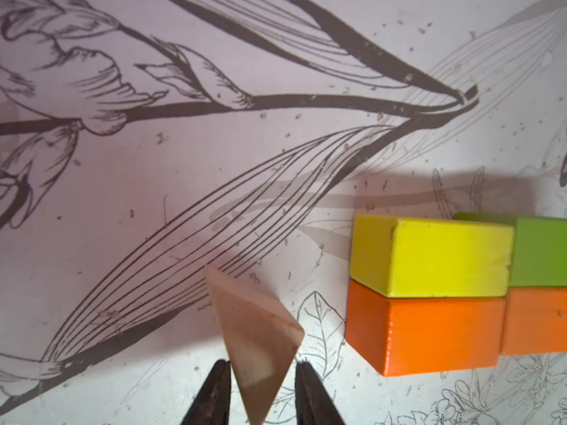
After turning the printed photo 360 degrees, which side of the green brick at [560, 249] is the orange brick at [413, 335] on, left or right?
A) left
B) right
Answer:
A
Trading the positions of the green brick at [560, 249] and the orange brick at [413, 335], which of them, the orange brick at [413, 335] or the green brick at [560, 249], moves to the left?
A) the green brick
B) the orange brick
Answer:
A
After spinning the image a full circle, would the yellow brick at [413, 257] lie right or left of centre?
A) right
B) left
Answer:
A
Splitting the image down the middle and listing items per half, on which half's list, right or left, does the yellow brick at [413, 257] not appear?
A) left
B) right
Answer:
A
